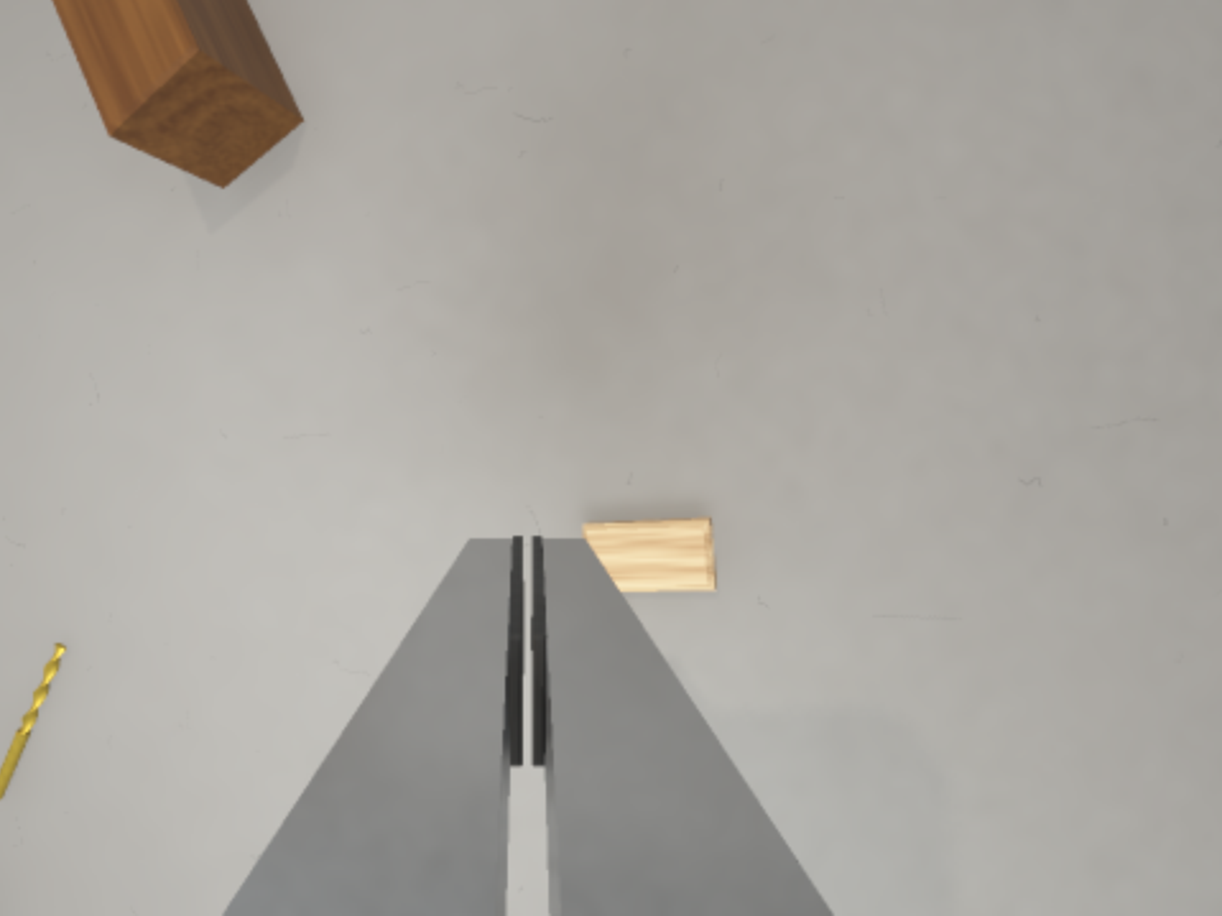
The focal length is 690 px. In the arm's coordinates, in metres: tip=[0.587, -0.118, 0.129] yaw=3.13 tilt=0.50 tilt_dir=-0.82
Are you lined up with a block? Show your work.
Block: pixel (656, 554)
Going straight down, the gripper lands at: (645, 526)
Gap right in the image ≈ 0.002 m
Gap up in the image ≈ -0.006 m
Image right, in the arm's axes = (cos(yaw), sin(yaw)) = (cos(3.13), sin(3.13)) = (-1.000, 0.012)
Image up, in the arm's axes = (-sin(yaw), cos(yaw)) = (-0.012, -1.000)
Move = gap right × image right + gap up × image up = 0.002 × (-1.000, 0.012) + (-0.006) × (-0.012, -1.000) = (-0.002, 0.006) m
New position = tip + move = (0.587, -0.118) + (-0.002, 0.006) = (0.585, -0.112) m
Distance to move = √((-0.002)² + 0.006²) = 0.006 m
Lined up (within 0.02 m)? 0.006 < 0.02, so yes
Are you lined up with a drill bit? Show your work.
Drill bit: pixel (26, 728)
Going straight down, the gripper lands at: (645, 526)
Gap right in the image ≈ -0.226 m
Gap up in the image ≈ -0.082 m
Image right, in the arm's axes = (cos(yaw), sin(yaw)) = (cos(3.13), sin(3.13)) = (-1.000, 0.012)
Image up, in the arm's axes = (-sin(yaw), cos(yaw)) = (-0.012, -1.000)
Move = gap right × image right + gap up × image up = -0.226 × (-1.000, 0.012) + (-0.082) × (-0.012, -1.000) = (0.227, 0.079) m
New position = tip + move = (0.587, -0.118) + (0.227, 0.079) = (0.814, -0.039) m
Distance to move = √(0.227² + 0.079²) = 0.240 m
Lined up (within 0.02 m)? 0.240 ≥ 0.02, so no
